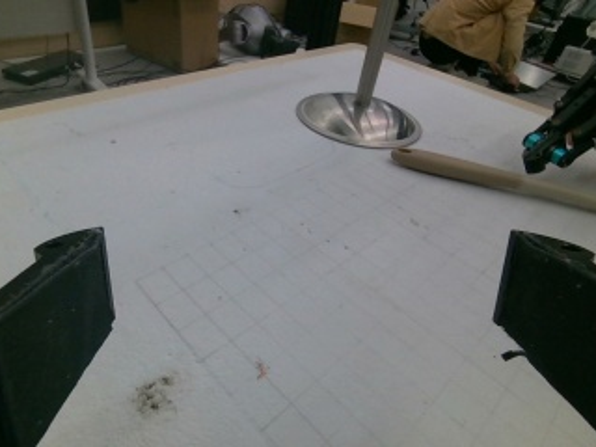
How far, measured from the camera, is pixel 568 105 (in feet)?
1.330

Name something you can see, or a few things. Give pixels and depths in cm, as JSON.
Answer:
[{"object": "stand", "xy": [358, 118], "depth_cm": 48.0}]

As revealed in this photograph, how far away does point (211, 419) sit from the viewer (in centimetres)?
19.0

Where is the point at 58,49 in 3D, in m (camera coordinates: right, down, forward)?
(-1.259, -0.918, 2.011)

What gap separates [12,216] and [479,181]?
1.347 feet

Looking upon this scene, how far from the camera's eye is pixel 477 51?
8.414 feet

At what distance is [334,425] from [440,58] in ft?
9.980

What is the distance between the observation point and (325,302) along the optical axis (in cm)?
26.1

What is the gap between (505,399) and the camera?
22.8 cm

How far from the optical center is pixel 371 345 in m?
0.240

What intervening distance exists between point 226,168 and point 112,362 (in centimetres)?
20.9

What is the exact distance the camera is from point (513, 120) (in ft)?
1.932

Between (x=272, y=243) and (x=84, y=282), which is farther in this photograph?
(x=272, y=243)

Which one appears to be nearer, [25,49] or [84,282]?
[84,282]

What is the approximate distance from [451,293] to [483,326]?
0.097ft

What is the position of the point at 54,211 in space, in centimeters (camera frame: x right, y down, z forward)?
(-18.2, -0.9, 28.7)

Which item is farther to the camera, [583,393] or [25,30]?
[25,30]

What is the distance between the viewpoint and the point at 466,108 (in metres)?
0.600
